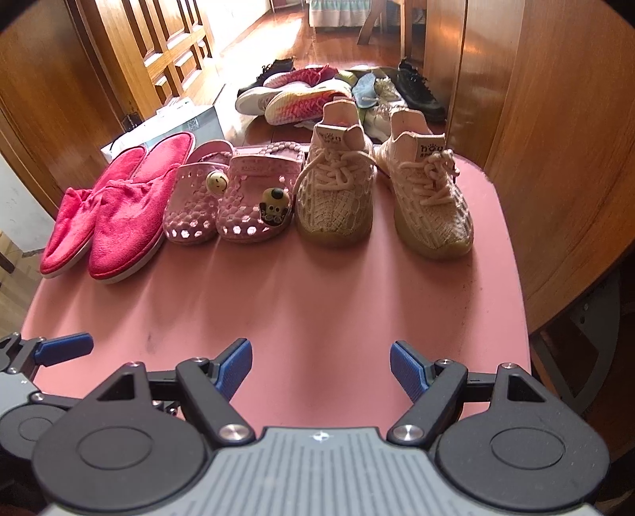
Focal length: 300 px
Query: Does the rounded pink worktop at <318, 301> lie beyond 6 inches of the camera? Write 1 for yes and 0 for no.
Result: 1
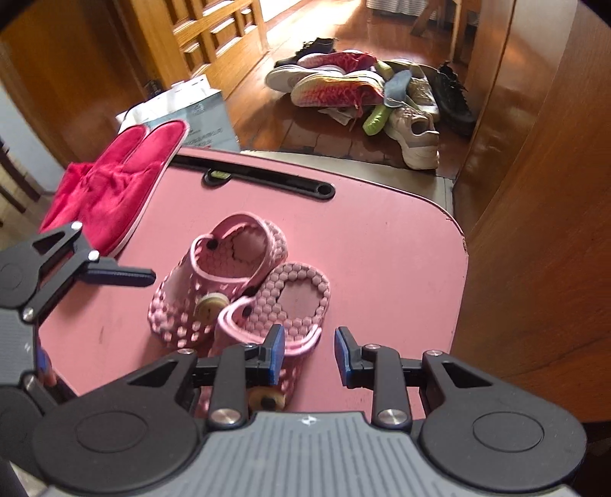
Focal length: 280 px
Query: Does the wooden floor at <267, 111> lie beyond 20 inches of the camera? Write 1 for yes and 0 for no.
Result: 1
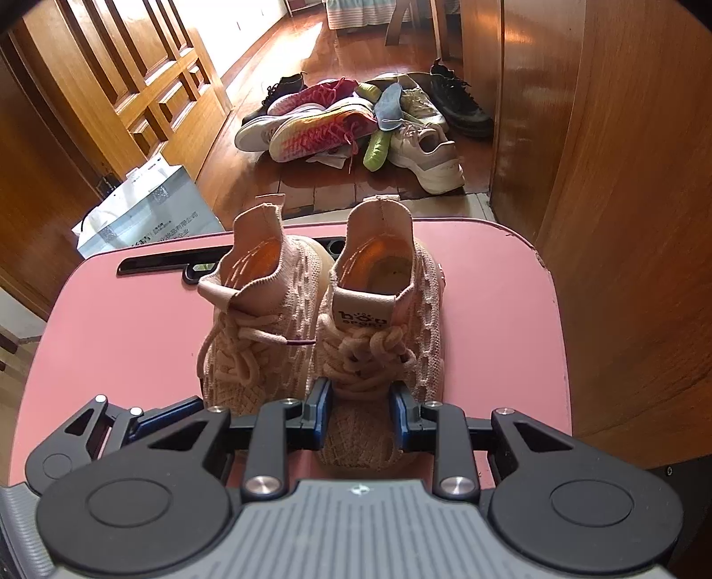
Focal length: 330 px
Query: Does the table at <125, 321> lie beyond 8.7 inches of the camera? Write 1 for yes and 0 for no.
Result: 1
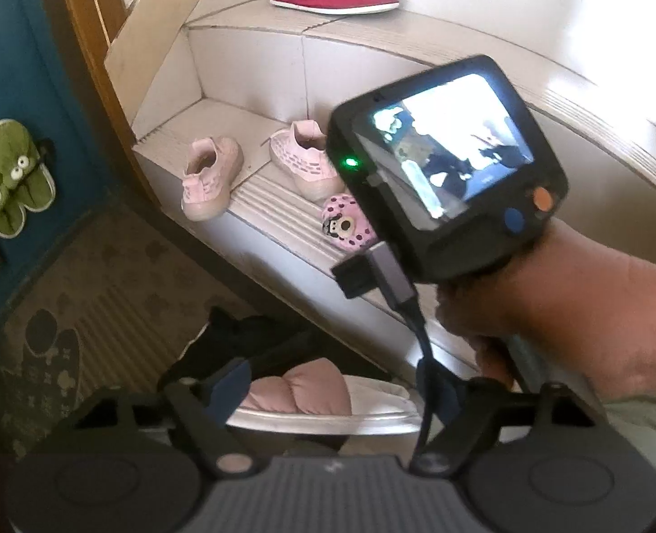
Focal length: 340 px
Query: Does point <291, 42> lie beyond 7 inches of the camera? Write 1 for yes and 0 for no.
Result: 1
